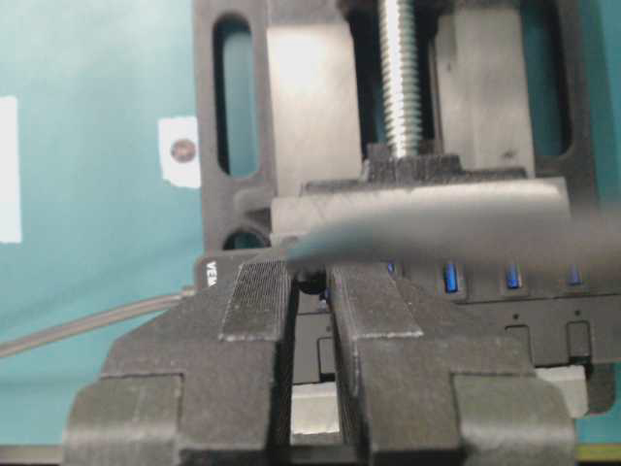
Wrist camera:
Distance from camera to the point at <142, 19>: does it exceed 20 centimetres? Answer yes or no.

yes

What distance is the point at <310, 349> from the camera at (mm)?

around 208 millimetres

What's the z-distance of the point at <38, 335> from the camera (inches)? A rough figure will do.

around 9 inches

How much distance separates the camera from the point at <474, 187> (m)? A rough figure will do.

around 0.21 metres

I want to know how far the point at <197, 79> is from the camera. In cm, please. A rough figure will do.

around 26 centimetres

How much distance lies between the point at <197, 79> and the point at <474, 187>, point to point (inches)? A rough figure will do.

around 5 inches

